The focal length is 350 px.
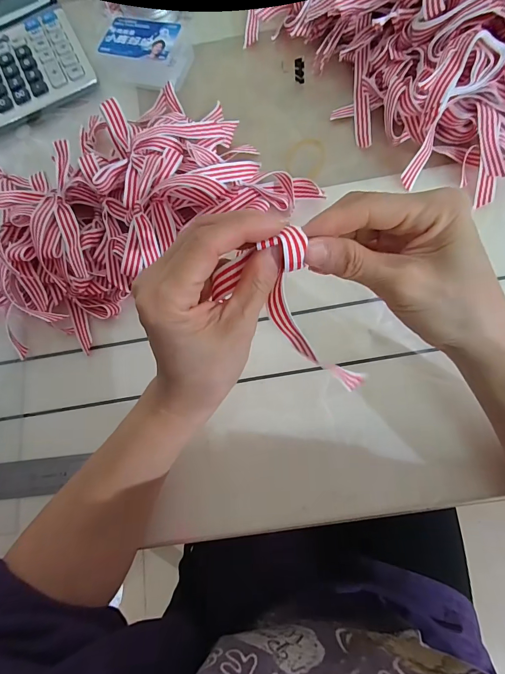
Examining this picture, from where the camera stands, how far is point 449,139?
1.099 ft

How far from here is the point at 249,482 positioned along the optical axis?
0.28m

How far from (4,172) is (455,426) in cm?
49.6

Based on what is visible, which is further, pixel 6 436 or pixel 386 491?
pixel 6 436

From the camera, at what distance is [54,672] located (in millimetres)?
178

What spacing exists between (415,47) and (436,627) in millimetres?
557

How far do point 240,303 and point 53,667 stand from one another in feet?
0.68

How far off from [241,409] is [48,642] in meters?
0.17

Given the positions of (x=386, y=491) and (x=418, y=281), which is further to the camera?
(x=386, y=491)

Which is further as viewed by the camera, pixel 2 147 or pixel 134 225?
pixel 2 147

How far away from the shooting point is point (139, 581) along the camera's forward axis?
947 mm

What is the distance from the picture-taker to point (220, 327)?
7.13 inches

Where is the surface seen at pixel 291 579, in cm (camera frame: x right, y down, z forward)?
(4.4, 27.5, 40.1)

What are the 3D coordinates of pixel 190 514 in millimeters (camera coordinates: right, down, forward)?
(-47, 134, 269)

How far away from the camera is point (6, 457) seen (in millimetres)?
290

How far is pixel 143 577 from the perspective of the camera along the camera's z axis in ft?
3.12

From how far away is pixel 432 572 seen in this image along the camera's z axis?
17.07 inches

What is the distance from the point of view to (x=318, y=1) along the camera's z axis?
0.37 m

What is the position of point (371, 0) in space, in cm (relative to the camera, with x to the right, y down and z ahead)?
(12.0, -34.0, 35.7)

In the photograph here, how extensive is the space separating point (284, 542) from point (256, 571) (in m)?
0.05

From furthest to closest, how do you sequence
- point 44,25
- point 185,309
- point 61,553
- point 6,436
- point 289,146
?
1. point 44,25
2. point 289,146
3. point 6,436
4. point 61,553
5. point 185,309

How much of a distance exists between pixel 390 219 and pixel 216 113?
0.936 ft

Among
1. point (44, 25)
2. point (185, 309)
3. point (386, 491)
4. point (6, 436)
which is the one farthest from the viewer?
point (44, 25)
